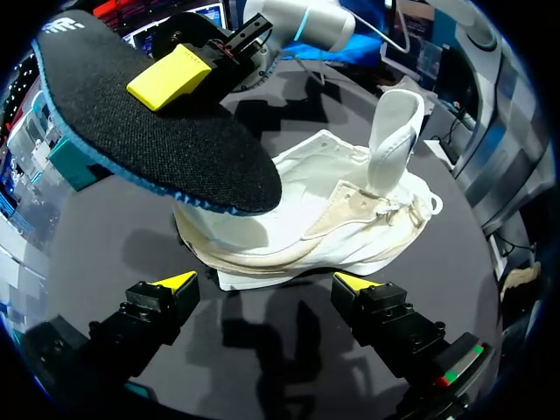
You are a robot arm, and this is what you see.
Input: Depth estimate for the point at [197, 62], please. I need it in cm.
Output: 6.6 cm
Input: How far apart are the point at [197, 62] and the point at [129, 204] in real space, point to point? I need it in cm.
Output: 28.1 cm
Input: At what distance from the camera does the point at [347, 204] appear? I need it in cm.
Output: 11.4 cm
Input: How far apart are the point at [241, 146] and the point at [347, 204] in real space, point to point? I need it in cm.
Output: 7.5 cm
